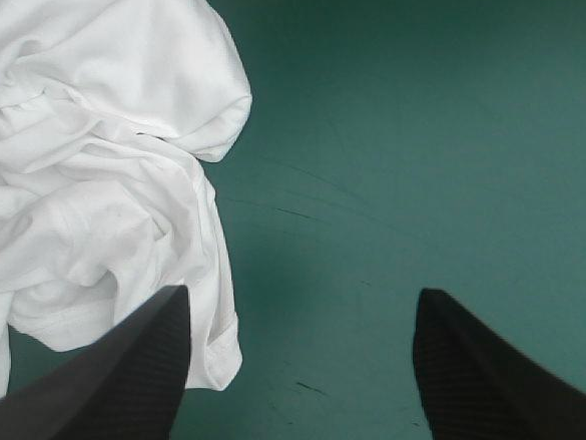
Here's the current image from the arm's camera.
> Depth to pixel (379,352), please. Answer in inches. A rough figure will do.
13 inches.
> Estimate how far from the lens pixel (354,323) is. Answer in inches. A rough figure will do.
13 inches.
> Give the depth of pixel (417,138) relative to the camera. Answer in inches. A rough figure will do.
14 inches.
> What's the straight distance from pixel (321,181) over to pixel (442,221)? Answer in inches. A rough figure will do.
4 inches.
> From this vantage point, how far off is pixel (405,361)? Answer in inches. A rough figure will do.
13 inches.
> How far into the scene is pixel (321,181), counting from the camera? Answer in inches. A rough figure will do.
13 inches.
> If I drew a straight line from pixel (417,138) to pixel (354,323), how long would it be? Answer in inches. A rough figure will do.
5 inches.
